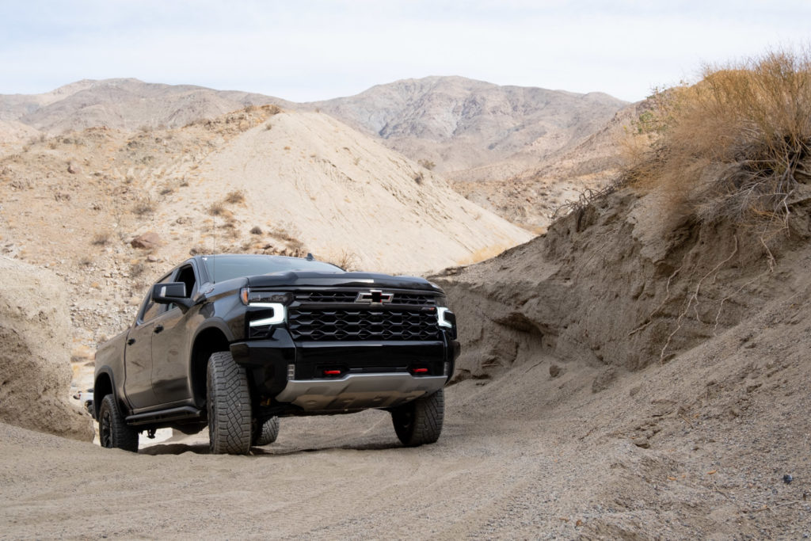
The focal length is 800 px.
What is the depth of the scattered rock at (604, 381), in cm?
935.9
